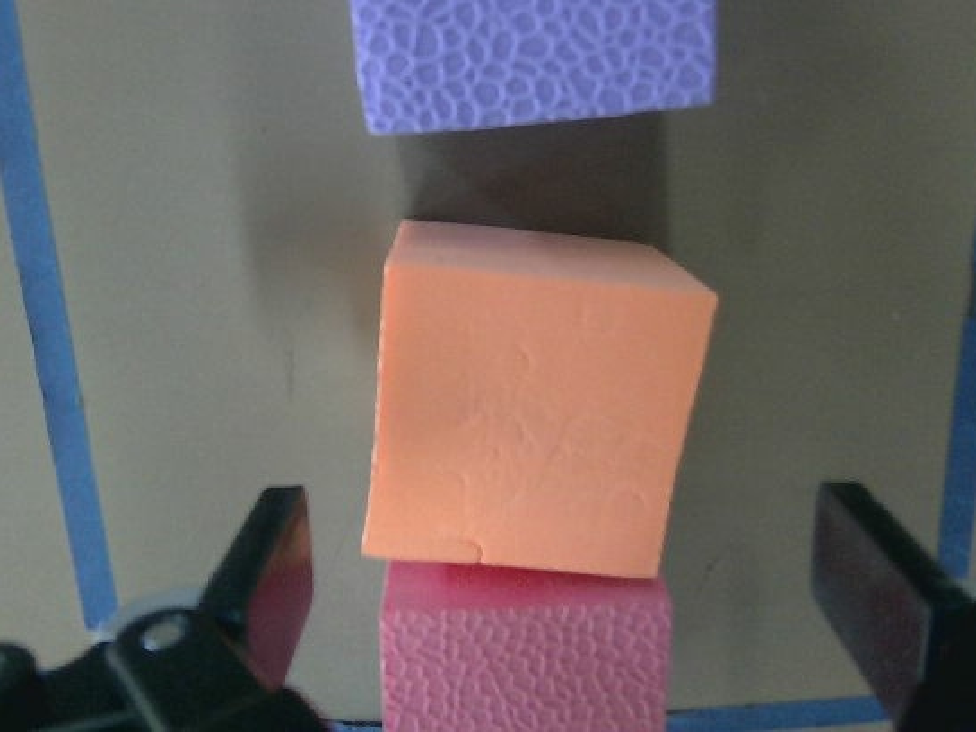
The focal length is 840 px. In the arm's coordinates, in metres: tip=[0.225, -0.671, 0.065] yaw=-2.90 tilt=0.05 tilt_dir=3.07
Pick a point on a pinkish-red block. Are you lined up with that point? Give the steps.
Pinkish-red block: at (492, 650)
Going straight down, the gripper lands at: (559, 493)
Error right in the picture: about -0.013 m
Error up in the picture: about -0.036 m
Picture right, in the arm's axes = (cos(yaw), sin(yaw)) = (cos(-2.90), sin(-2.90)) = (-0.971, -0.239)
Picture up, in the arm's axes = (-sin(yaw), cos(yaw)) = (0.239, -0.971)
Move = error right * picture right + error up * picture up = -0.013 * (-0.971, -0.239) + (-0.036) * (0.239, -0.971) = (0.004, 0.038) m
Goal = tip + move = (0.225, -0.671) + (0.004, 0.038) = (0.229, -0.633) m
Distance to move = sqrt(0.004^2 + 0.038^2) = 0.038 m
Lined up (within 0.02 m)? 0.038 >= 0.02, so no
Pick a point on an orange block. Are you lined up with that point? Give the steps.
Orange block: at (544, 354)
Going straight down, the gripper lands at: (559, 493)
Error right in the picture: about -0.002 m
Error up in the picture: about 0.028 m
Picture right, in the arm's axes = (cos(yaw), sin(yaw)) = (cos(-2.90), sin(-2.90)) = (-0.971, -0.239)
Picture up, in the arm's axes = (-sin(yaw), cos(yaw)) = (0.239, -0.971)
Move = error right * picture right + error up * picture up = -0.002 * (-0.971, -0.239) + 0.028 * (0.239, -0.971) = (0.009, -0.027) m
Goal = tip + move = (0.225, -0.671) + (0.009, -0.027) = (0.234, -0.698) m
Distance to move = sqrt(0.009^2 + (-0.027)^2) = 0.028 m
Lined up (within 0.02 m)? 0.028 >= 0.02, so no
